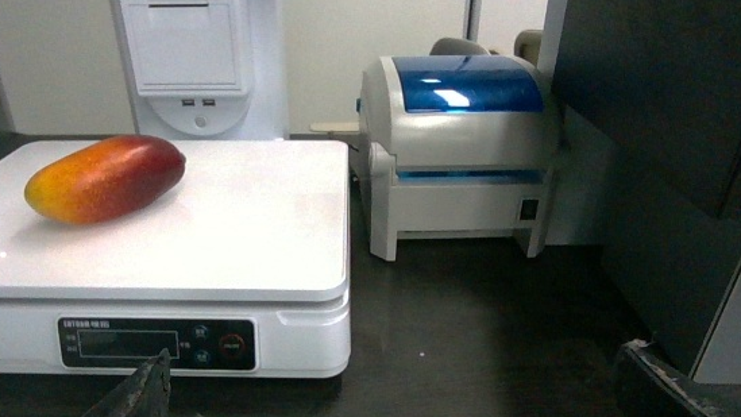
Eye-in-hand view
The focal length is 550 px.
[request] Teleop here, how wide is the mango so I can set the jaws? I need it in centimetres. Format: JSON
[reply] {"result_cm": 5.6}
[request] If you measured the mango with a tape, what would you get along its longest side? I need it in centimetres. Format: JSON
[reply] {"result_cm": 11.5}
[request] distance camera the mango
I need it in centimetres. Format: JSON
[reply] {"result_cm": 40.4}
